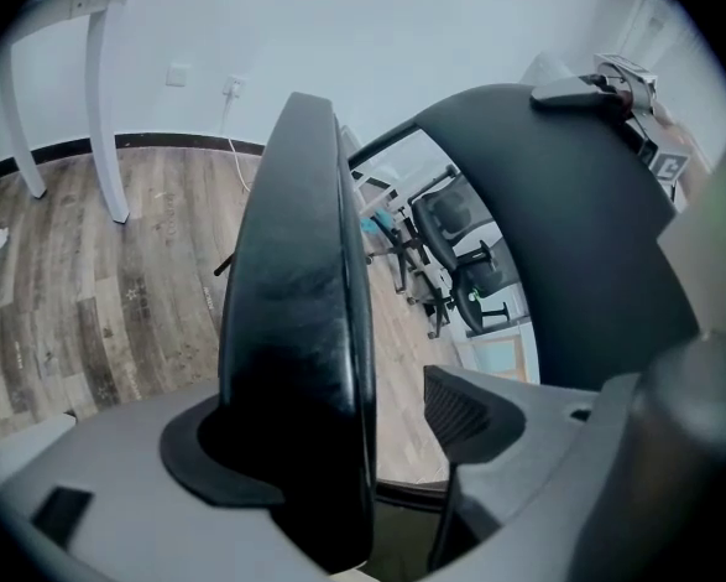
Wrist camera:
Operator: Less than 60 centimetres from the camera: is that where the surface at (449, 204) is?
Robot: no
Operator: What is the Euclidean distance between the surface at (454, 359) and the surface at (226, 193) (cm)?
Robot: Roughly 247.4 centimetres.
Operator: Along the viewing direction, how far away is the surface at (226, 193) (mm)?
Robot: Estimated at 706 millimetres.
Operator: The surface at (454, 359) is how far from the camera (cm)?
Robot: Depth: 198.0 centimetres.
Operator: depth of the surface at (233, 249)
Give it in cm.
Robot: Its depth is about 68.3 centimetres.
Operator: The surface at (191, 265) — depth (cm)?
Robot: I'd estimate 54.3 centimetres.
